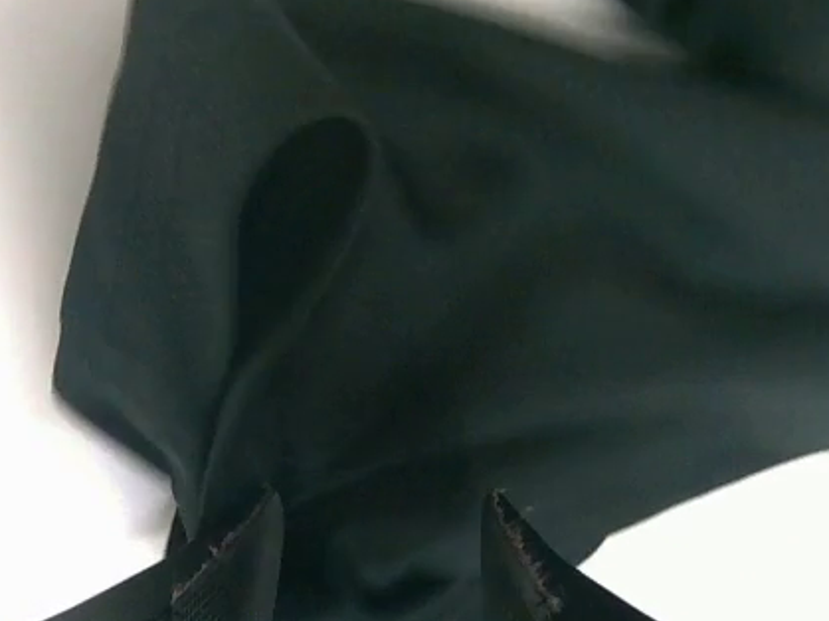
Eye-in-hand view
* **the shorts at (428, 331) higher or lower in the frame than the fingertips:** higher
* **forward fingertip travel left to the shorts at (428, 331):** 0.028 m
